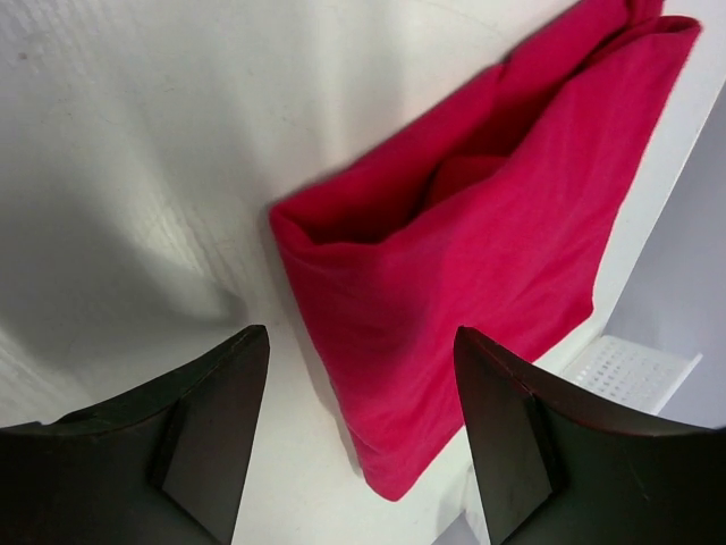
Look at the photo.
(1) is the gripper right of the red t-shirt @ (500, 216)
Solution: No.
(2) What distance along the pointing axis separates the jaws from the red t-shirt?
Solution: About 0.044 m.
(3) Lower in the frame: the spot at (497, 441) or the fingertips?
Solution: The spot at (497, 441).
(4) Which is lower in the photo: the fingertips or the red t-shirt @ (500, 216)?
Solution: The fingertips.
